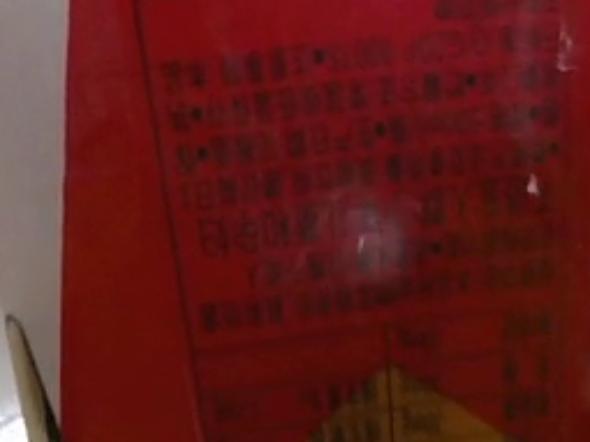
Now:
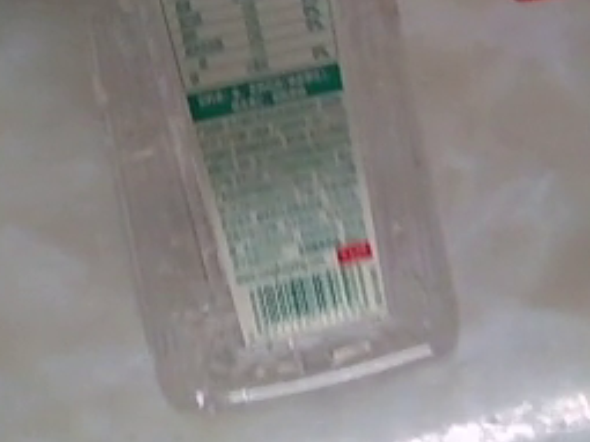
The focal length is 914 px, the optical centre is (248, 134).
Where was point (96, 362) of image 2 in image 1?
out of view
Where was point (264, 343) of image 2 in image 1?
out of view
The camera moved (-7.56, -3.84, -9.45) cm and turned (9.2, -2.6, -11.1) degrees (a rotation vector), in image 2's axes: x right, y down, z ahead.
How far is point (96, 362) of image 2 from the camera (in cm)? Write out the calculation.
Match in image 1: out of view, so can't triangulate
Depth: about 21.5 cm
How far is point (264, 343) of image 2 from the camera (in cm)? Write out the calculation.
Match in image 1: out of view, so can't triangulate
Depth: about 15.7 cm
